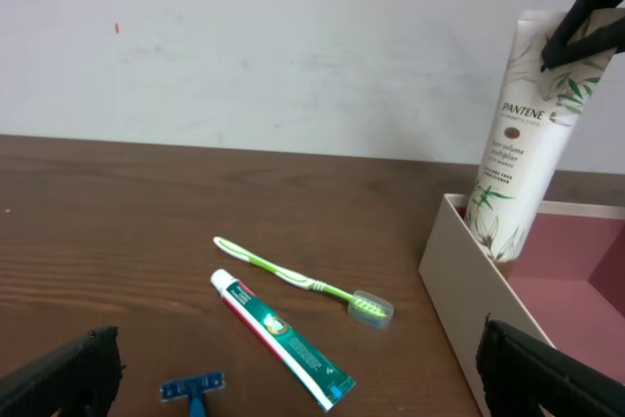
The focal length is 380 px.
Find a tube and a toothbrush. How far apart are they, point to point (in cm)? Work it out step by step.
Tube: pixel (326, 382), depth ~ 26.4 cm
Toothbrush: pixel (370, 308), depth ~ 31.7 cm
Offset across the image ~ 5.7 cm
Depth offset = 31.7 - 26.4 = 5.3 cm
Straight-line distance = sqrt(offset across the image**2 + depth offset**2) = sqrt(5.7**2 + 5.3**2) = 7.8 cm
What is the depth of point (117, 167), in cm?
52.4
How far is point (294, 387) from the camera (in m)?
0.267
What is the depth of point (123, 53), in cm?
52.5
